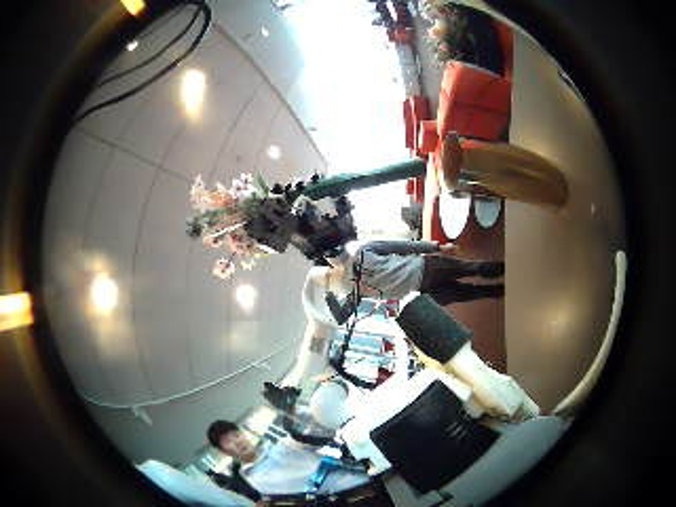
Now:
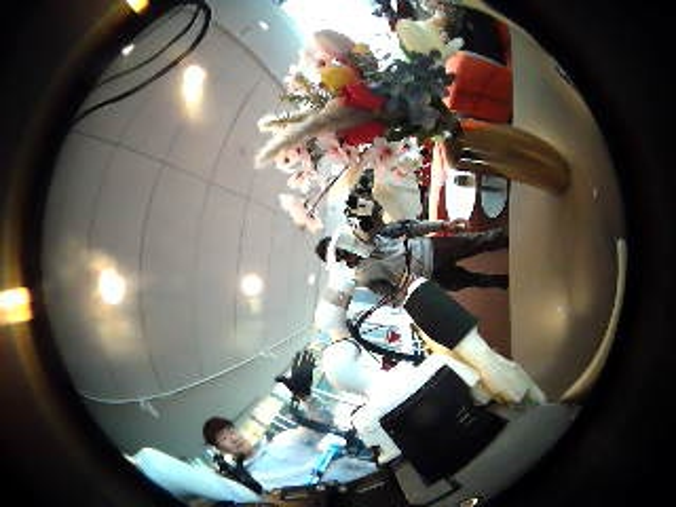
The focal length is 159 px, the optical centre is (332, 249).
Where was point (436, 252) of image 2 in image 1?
[430, 263]
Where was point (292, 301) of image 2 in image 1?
[286, 309]
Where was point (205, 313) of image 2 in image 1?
[199, 320]
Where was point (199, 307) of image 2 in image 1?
[192, 313]
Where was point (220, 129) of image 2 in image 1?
[219, 135]
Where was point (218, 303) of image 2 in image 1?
[212, 309]
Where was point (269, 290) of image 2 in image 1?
[265, 294]
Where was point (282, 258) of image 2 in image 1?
[276, 266]
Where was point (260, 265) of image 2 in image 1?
[255, 272]
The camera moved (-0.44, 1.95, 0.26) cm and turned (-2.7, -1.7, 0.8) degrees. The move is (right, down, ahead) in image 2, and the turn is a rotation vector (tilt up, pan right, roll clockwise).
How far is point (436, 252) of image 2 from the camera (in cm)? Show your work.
In image 1: (430, 263)
Lens distortion: too large to triangulate
Depth ≈ 88.2 cm
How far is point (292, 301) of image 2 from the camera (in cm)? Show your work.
In image 1: (286, 309)
Lens distortion: small
Without the rotation = (286, 309) rotated by (2.7, 1.7, -0.8) degrees = (293, 301)
Parallax in x = 293 - 292 = 1 px, too small to triangulate
Depth ≈ 291.6 cm
